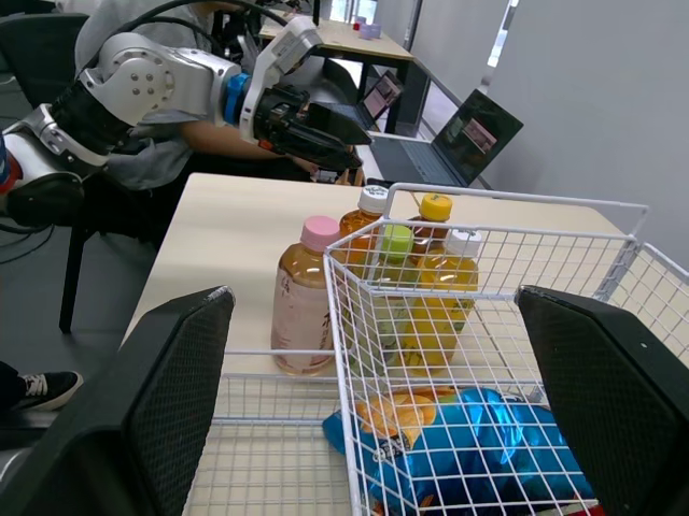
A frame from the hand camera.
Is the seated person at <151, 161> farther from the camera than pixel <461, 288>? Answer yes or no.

yes

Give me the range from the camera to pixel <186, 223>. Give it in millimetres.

564

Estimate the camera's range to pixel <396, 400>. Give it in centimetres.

28.3

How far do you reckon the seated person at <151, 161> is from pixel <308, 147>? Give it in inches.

29.3

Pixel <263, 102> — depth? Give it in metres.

0.376

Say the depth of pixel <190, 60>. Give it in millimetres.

363

